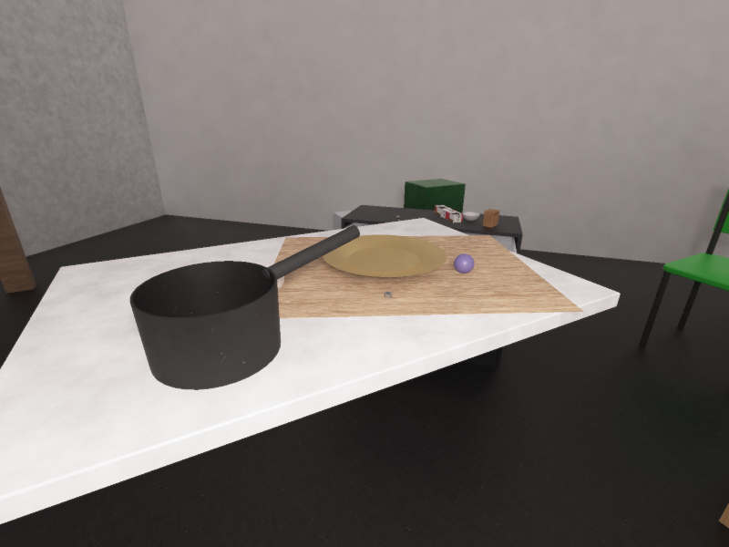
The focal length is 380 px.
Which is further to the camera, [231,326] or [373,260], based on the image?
[373,260]

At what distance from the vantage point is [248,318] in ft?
1.402

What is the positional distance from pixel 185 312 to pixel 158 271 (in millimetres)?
273

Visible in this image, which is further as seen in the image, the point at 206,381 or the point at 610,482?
the point at 610,482

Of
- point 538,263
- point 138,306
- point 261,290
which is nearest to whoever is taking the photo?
point 138,306

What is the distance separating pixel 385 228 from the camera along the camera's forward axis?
1.055m

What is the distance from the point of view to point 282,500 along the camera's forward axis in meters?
1.179

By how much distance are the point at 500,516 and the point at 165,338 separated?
117.1 cm

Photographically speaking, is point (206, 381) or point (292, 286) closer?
point (206, 381)

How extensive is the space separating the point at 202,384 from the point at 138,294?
0.139 metres

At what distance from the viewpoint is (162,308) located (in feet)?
1.673

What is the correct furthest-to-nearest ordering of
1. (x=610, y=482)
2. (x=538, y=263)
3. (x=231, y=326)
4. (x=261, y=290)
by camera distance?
1. (x=610, y=482)
2. (x=538, y=263)
3. (x=261, y=290)
4. (x=231, y=326)

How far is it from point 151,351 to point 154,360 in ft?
0.041

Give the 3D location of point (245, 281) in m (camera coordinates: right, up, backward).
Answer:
(-0.176, -0.011, -0.555)

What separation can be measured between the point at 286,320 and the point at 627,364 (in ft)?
6.328

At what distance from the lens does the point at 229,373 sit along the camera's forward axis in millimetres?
435

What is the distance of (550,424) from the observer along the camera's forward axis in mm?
1479

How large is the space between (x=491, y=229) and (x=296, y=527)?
1298 millimetres

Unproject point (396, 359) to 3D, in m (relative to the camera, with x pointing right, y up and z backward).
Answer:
(0.042, -0.112, -0.488)

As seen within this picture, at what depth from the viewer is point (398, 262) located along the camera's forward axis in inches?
31.49

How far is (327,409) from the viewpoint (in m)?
1.545

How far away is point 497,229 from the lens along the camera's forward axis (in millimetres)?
1611

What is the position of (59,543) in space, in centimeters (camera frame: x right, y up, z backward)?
(-85.8, -76.1, -105.7)
